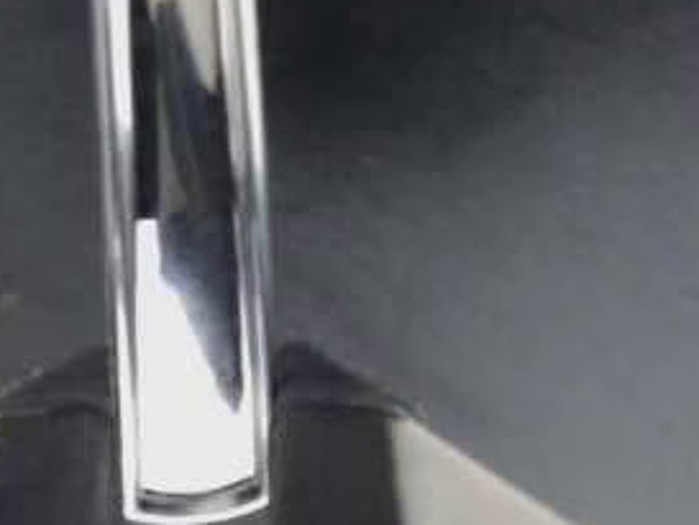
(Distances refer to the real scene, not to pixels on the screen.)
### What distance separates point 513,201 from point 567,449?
about 3.4 centimeters

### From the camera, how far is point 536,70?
about 18.5 centimeters

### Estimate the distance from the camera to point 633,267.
about 19.4 centimeters

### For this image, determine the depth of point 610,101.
about 18.6 centimeters

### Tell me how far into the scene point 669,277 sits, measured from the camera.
about 19.4 centimeters

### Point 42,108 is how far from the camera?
about 19.1 centimeters

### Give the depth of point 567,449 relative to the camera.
about 20.4 centimeters

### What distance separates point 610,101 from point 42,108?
about 6.5 centimeters

